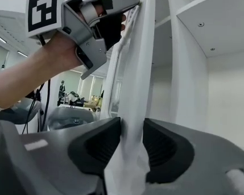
- How far into the scene is the spot at pixel (76, 60), counting from the camera, in inches?
= 5.3
- How far into the scene is the spot at pixel (191, 114), counting from the camera, in inches?
= 5.4
- How far into the scene is the spot at pixel (208, 55), counting from the camera, in inches?
= 7.1
- How far into the scene is the thin white cabinet door at (142, 42), counting from the camera, in inches?
= 3.7
- How far into the scene is the spot at pixel (200, 78), counting from the camera, in inches?
= 6.1
- How far into the scene is the spot at pixel (104, 4), counting from the camera, in inches?
= 3.1
